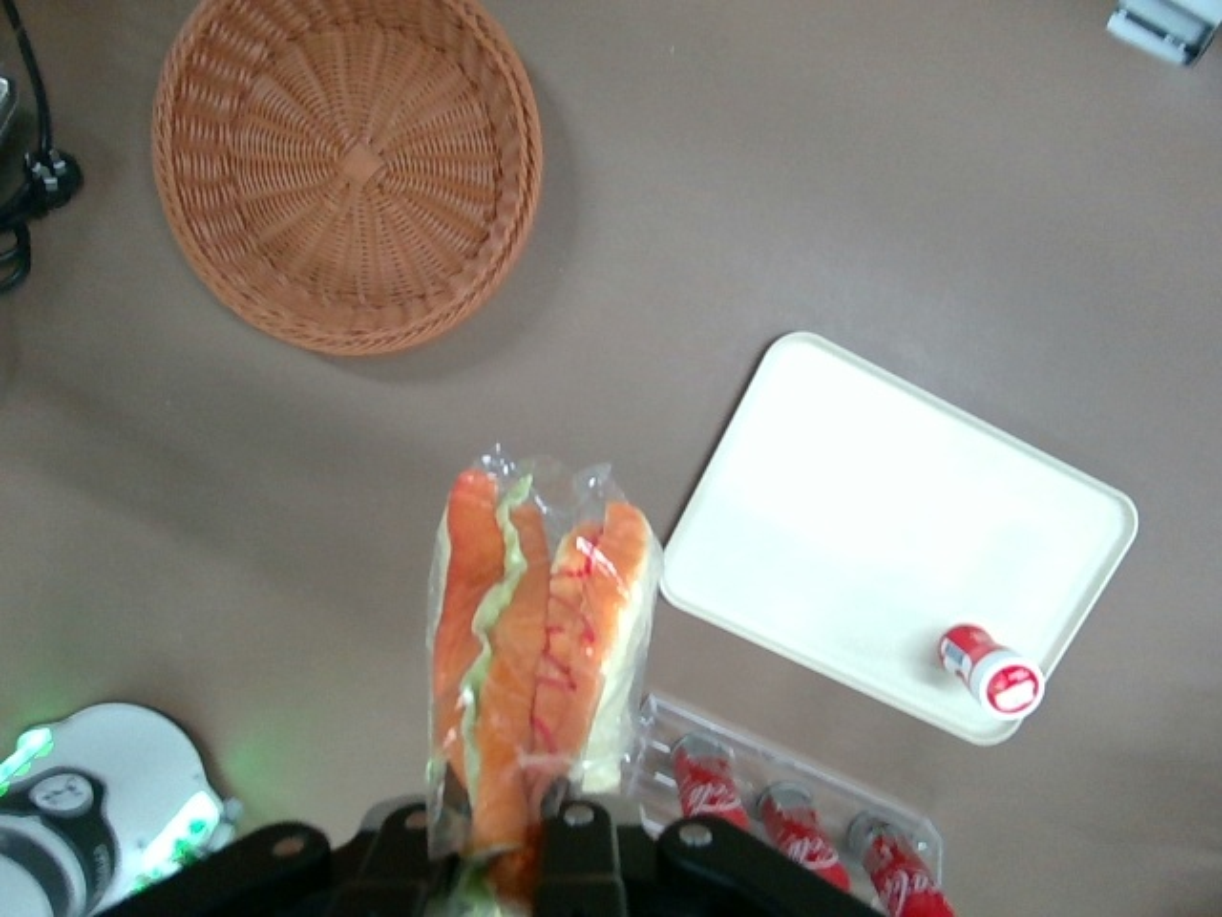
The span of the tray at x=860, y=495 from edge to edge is eleven inches.
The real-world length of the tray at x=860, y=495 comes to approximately fifteen inches.
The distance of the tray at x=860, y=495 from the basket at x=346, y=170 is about twenty inches.
